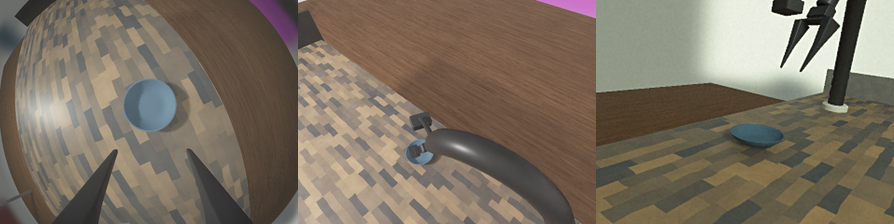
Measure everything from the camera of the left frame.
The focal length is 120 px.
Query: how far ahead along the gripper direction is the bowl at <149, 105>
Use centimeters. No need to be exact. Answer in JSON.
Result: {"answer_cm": 17}
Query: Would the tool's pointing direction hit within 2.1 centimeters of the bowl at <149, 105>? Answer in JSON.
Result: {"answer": true}
